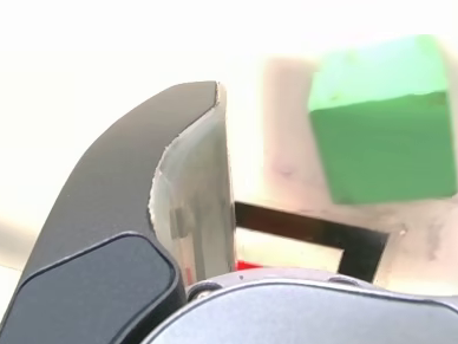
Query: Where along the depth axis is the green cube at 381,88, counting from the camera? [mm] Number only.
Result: 138
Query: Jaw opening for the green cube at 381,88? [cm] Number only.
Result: 3.9
